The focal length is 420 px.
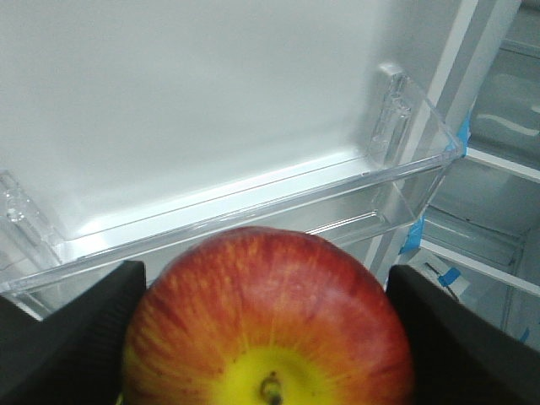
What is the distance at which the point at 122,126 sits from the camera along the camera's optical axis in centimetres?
26.5

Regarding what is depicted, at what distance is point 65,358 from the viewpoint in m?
0.07

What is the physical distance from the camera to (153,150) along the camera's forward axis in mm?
289

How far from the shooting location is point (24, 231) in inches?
10.24

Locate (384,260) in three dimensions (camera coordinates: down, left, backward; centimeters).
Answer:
(9.2, -15.0, -54.0)

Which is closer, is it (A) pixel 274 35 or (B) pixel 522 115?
(A) pixel 274 35

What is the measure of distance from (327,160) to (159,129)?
15.0 centimetres

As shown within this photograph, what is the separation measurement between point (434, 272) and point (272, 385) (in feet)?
3.54

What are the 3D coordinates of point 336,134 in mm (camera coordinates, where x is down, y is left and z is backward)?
(-46, -57, -351)

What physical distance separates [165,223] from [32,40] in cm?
15.1

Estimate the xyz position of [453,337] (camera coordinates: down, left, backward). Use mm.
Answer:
(28, -35, -80)

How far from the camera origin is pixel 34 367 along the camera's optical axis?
0.07m

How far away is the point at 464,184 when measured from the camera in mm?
1119

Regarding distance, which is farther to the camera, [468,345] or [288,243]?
[288,243]

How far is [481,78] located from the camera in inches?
13.59

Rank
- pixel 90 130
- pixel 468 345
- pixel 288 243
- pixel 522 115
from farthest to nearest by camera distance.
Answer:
pixel 522 115 → pixel 90 130 → pixel 288 243 → pixel 468 345

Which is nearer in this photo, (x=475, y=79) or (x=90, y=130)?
(x=90, y=130)

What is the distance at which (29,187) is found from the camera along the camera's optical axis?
267mm

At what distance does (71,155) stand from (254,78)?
0.416 ft

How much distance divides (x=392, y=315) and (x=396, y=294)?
0.01 meters

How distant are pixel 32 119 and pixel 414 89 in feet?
0.82

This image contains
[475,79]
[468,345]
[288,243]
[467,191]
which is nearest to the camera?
[468,345]

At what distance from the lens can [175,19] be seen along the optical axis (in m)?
0.23
